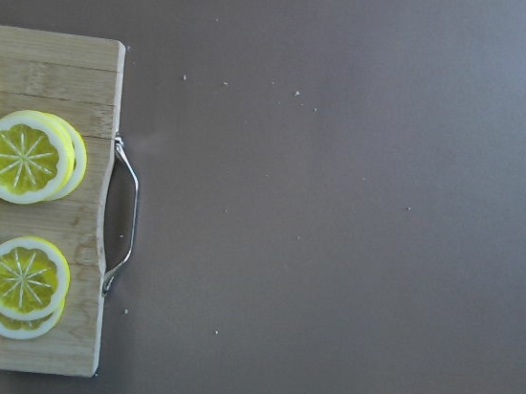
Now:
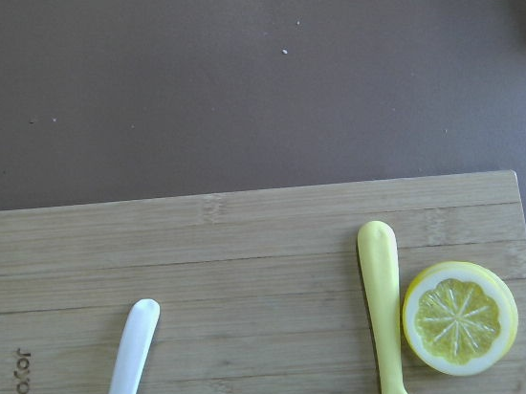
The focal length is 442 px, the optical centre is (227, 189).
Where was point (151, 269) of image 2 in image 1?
out of view
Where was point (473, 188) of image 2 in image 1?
[78, 51]
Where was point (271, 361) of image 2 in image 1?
out of view
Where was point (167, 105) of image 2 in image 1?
out of view
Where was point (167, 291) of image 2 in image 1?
out of view
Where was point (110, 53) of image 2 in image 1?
out of view
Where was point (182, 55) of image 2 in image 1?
out of view
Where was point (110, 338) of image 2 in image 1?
out of view
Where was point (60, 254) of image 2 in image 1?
out of view
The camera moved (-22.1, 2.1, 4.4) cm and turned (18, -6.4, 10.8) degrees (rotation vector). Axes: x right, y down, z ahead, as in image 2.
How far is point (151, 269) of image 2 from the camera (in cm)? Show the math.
Same point in image 1: out of view, so can't triangulate
Estimated depth ≈ 27.1 cm
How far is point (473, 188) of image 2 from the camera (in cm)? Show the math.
Same point in image 1: (78, 51)
Lens distortion: small
Corrected for the turn = (78, 51) rotated by (-18, 6.4, -10.8) degrees = (127, 219)
Shift in x = 127 - 473 = -346 px
Pixels from centre = 127 - 227 = -100 px
Depth = (focal length · move right - pixels from centre · move ahead) / shift = (442 · (-22.1) - (-100) · 4.4) / (-346) = (-9768.2 - (-440)) / (-346) = -9328.2 / (-346) = 27.0 cm
